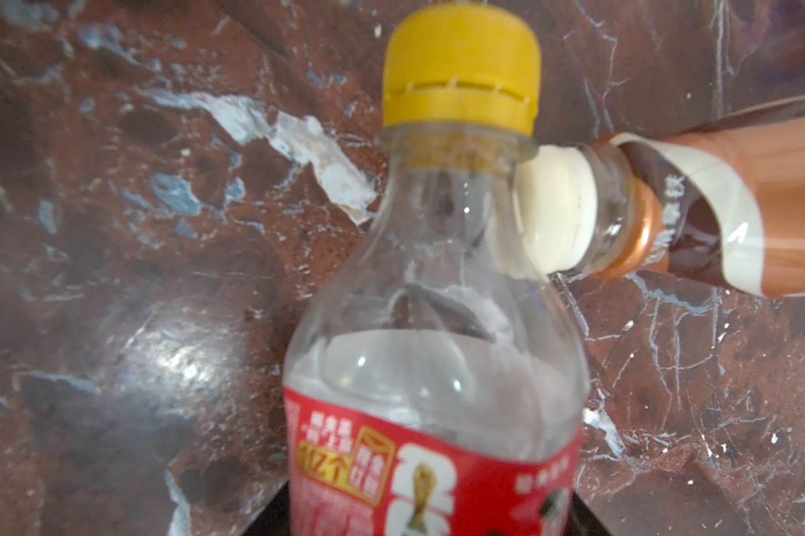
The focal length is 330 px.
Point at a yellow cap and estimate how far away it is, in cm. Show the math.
Position in the image: (464, 54)
Edge pixels: (385, 62), (540, 71)
Size in pixels = sqrt((540 - 385)**2 + (71 - 62)**2) = 155 px
Physical size ~ 2.7 cm
Depth = focal length * physical size / size in pixels = 330 * 2.7 / 155 = 5.7 cm
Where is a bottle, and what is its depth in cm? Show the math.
Position in the image: (756, 203)
Edge pixels: (705, 125), (723, 286)
Size in pixels = sqrt((723 - 705)**2 + (286 - 125)**2) = 162 px
Physical size ~ 4.3 cm
Depth = focal length * physical size / size in pixels = 330 * 4.3 / 162 = 8.8 cm
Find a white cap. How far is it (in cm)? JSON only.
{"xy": [556, 187], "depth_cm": 7.8}
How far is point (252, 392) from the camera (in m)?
0.095
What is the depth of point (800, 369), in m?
0.181
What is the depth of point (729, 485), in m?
0.179
